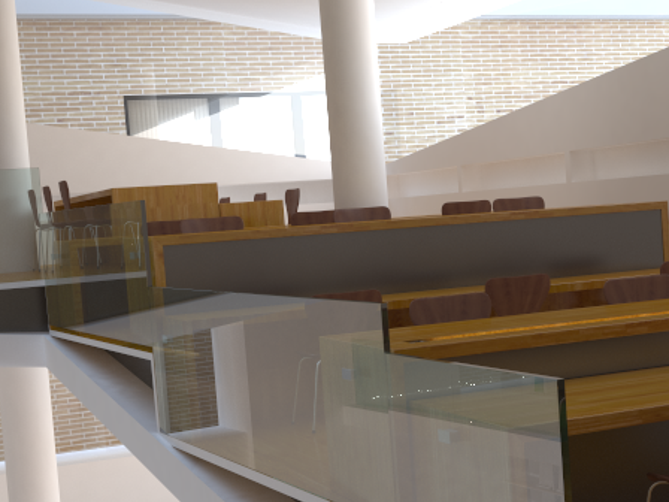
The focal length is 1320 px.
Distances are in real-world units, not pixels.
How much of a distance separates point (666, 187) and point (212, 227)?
3.36m

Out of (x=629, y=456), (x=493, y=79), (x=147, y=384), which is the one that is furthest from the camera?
(x=493, y=79)

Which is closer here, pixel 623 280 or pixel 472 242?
pixel 623 280

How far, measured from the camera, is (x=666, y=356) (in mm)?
4845

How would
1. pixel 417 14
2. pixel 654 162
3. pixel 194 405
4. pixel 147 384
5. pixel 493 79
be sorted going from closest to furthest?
pixel 194 405 → pixel 147 384 → pixel 654 162 → pixel 493 79 → pixel 417 14

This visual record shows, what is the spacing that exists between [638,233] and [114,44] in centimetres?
777

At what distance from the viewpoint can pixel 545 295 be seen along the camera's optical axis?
23.2 ft

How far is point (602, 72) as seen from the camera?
10.4 meters

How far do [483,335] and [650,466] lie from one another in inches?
31.4

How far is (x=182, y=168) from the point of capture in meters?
14.3

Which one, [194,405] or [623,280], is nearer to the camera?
[623,280]

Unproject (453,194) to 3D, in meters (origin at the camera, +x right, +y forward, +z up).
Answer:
(1.17, 13.07, 0.55)

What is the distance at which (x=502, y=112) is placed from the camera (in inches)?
479

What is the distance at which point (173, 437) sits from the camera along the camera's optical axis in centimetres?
687

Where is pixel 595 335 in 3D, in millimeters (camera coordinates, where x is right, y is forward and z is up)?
(943, 4733, -306)

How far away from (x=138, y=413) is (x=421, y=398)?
358cm

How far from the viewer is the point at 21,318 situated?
9.65 metres

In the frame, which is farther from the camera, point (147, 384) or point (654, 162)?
point (654, 162)

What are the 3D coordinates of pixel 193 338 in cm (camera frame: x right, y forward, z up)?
(-66, 643, -42)

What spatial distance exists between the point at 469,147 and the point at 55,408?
16.8 ft

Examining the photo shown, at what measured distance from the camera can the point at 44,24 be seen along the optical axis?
46.2 ft

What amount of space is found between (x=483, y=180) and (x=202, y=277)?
20.2 feet

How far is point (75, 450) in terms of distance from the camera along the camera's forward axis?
14.2 meters
